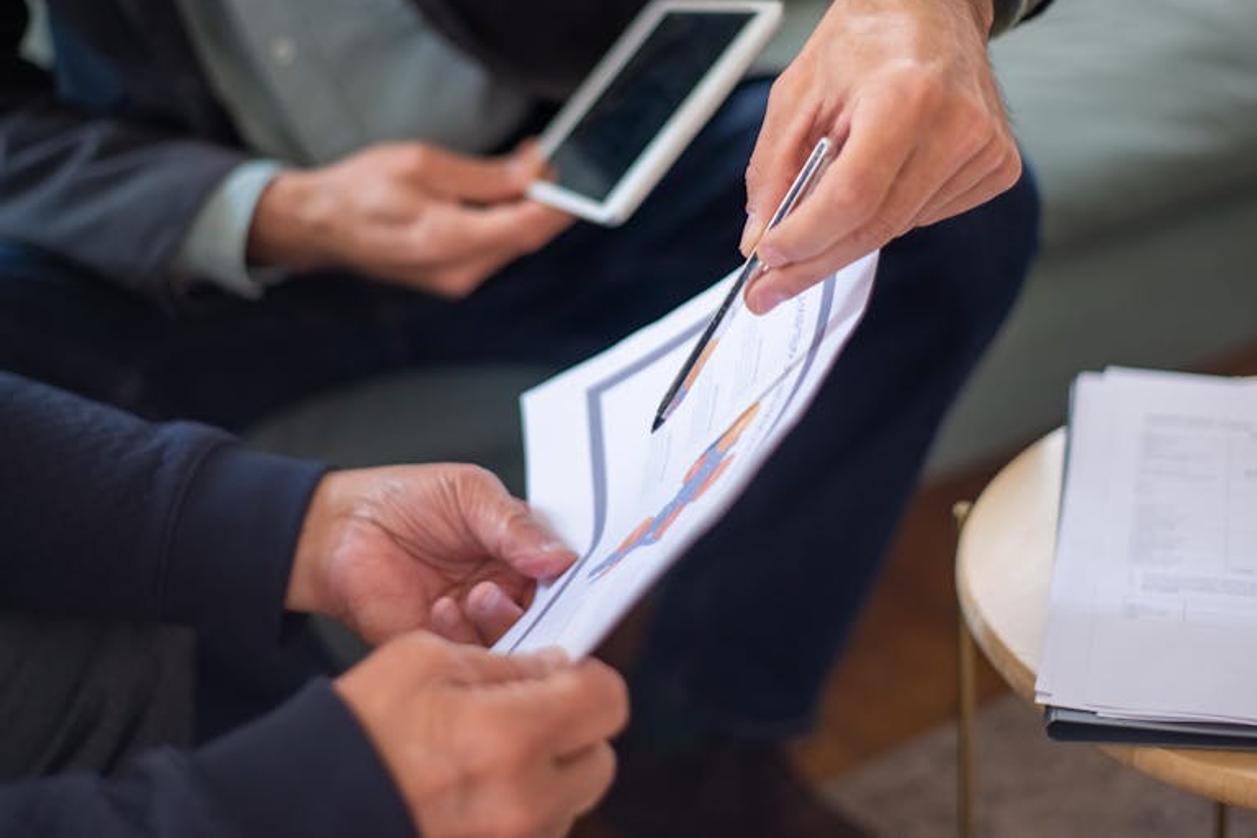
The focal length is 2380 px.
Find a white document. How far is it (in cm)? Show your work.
Location: (675, 462)
Endpoints: (495, 645), (871, 256)
Apparent size = √((871 - 495)² + (645 - 256)²) = 541 px
True size ≈ 25.4 cm
Depth = focal length · true size / apparent size = 2380 · 25.4 / 541 = 111.7 cm
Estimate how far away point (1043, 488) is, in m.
1.32
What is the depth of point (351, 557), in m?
1.24
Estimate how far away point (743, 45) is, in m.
1.52
